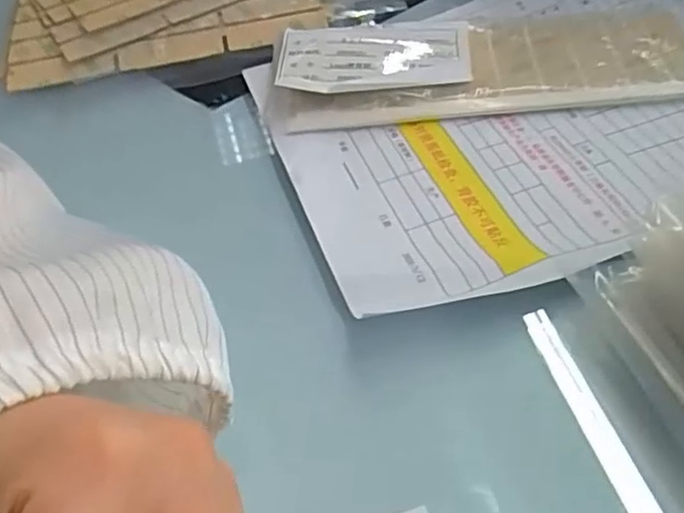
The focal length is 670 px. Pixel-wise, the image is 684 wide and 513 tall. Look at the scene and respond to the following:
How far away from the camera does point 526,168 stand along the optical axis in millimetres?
305

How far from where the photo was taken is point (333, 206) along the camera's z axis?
0.301 metres

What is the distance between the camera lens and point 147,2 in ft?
1.326

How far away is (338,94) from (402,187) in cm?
6.5

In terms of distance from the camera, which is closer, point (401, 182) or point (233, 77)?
point (401, 182)

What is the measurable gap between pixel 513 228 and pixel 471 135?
0.207 feet

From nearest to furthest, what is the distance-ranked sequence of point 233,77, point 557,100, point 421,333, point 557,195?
point 421,333 < point 557,195 < point 557,100 < point 233,77

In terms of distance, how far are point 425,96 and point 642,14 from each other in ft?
0.466

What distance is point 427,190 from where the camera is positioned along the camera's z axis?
11.90 inches

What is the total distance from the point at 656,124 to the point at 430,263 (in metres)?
0.140

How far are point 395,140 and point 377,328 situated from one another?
111 millimetres

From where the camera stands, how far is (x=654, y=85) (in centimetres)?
32.6

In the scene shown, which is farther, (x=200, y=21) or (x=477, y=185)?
(x=200, y=21)

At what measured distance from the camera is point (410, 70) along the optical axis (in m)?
0.340

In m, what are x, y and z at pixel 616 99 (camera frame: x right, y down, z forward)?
(0.135, -0.077, 0.323)

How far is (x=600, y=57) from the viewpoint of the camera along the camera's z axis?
346 millimetres

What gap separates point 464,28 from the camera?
36.0cm

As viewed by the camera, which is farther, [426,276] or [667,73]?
[667,73]

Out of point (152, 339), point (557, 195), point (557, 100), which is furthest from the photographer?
point (557, 100)

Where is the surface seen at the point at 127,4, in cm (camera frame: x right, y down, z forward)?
(-12.6, -14.8, 40.1)

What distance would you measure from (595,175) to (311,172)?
0.130 meters

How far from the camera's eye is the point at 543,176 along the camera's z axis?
301 millimetres

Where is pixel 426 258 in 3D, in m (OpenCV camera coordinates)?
(0.035, 0.001, 0.275)
